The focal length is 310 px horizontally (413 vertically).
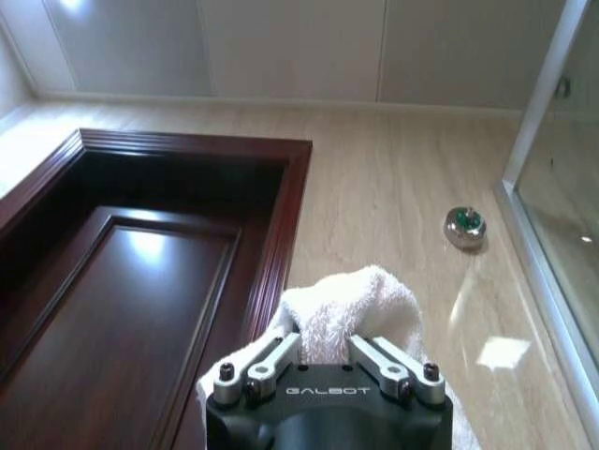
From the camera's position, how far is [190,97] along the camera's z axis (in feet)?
3.991

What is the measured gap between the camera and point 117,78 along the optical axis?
4.019 ft

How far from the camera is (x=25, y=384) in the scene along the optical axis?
0.689m

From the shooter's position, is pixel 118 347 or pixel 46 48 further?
pixel 46 48

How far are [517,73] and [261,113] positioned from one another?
2.861 feet

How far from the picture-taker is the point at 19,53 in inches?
49.12

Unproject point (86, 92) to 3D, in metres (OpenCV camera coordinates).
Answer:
(-0.909, -0.443, 1.282)

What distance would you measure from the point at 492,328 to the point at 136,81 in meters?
1.351

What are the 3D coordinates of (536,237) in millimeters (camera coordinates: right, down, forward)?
(528, 10, 674)

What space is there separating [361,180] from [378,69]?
0.367m

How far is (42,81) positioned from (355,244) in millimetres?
1444

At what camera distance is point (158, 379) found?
66.5 centimetres

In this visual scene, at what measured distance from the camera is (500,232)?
73.6 centimetres

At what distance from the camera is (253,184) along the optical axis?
3.171ft

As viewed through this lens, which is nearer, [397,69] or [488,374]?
[488,374]

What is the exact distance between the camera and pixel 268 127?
1085 millimetres

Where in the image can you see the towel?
(352, 304)
